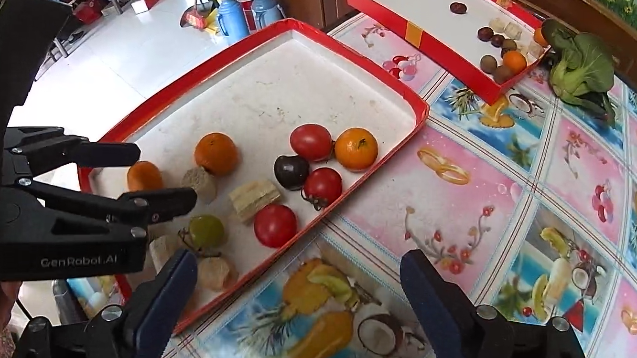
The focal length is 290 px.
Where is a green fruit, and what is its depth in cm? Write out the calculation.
Location: (205, 228)
Edge pixels: (204, 214), (207, 248)
Size in pixels = √((207 - 204)² + (248 - 214)²) = 34 px
Actual size ≈ 2.6 cm
Depth = focal length · actual size / size in pixels = 290 · 2.6 / 34 = 22.2 cm
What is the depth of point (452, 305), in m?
0.075
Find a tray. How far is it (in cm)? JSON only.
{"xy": [287, 75], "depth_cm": 30.5}
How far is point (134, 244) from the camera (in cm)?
10.4
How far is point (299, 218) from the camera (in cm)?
22.7
